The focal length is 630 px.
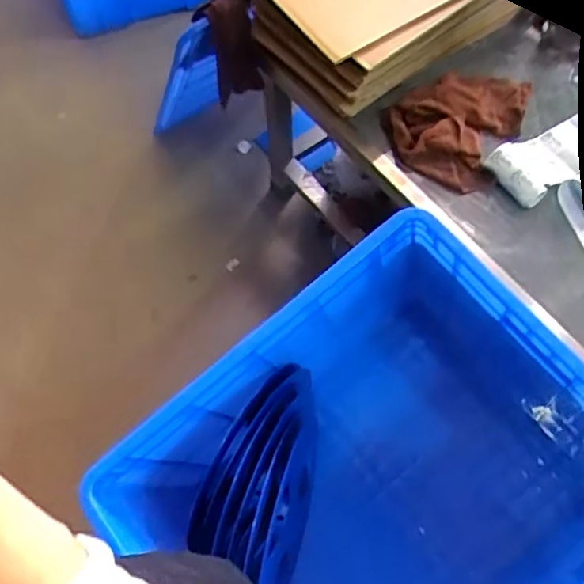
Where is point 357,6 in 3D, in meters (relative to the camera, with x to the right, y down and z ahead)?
(0.115, -0.502, 1.099)

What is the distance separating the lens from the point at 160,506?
3.393 ft

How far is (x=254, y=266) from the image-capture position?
137.3 centimetres

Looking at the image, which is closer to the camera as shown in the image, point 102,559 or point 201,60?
point 102,559

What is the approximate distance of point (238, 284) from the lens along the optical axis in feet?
4.50

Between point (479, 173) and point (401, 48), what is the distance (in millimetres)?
208

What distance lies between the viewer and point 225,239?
1377mm

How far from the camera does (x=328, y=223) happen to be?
1.30 m

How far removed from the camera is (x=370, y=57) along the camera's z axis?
2.770 ft

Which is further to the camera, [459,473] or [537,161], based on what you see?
[459,473]

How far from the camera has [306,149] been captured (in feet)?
4.34

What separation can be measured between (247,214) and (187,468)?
0.58 metres

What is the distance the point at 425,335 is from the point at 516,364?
154 mm

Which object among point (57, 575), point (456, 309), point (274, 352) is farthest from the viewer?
point (456, 309)

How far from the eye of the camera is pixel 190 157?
4.462 feet

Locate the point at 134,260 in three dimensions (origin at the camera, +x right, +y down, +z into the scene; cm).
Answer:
(-36.1, -7.1, 142.8)

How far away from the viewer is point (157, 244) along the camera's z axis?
1.37 metres

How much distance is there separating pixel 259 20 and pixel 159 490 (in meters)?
0.74

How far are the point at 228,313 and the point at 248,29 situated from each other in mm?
615

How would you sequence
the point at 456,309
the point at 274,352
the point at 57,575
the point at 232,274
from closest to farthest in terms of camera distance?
the point at 57,575 → the point at 274,352 → the point at 456,309 → the point at 232,274

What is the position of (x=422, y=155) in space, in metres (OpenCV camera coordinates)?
(0.184, -0.193, 0.883)

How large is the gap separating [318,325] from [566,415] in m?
0.46
